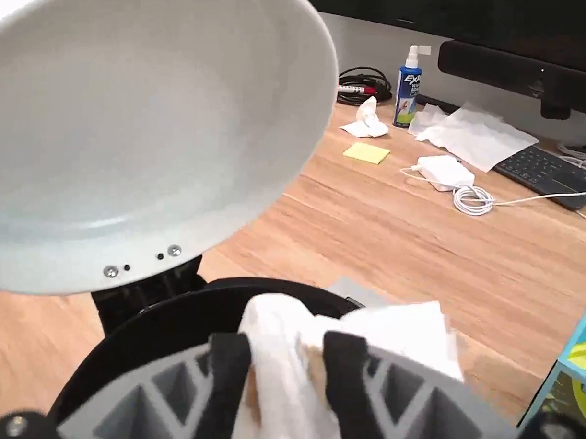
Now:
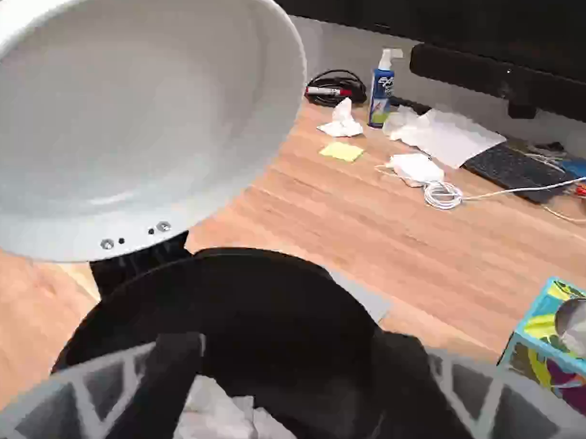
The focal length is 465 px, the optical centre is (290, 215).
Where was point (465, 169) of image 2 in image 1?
[496, 173]
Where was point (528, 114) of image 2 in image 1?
[561, 115]
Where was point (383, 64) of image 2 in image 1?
[410, 62]
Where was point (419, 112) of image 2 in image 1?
[447, 111]
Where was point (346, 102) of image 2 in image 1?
[371, 101]
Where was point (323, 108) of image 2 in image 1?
[346, 106]
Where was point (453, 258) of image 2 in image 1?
[484, 269]
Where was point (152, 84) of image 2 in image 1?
[157, 90]
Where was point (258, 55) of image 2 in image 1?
[278, 57]
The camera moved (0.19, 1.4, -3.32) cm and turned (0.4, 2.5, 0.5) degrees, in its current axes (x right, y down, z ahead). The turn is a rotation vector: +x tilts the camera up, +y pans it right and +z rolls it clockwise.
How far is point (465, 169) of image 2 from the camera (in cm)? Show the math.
Match in image 1: (496, 173)
Lens distortion: small
Without the rotation = (496, 173) rotated by (-0.4, -2.5, -0.5) degrees = (472, 175)
Shift in x = 472 - 465 = 7 px, too small to triangulate
Estimated depth ≈ 96.5 cm
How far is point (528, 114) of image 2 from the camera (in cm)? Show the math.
Match in image 1: (561, 115)
Lens distortion: too large to triangulate
Estimated depth ≈ 106.0 cm
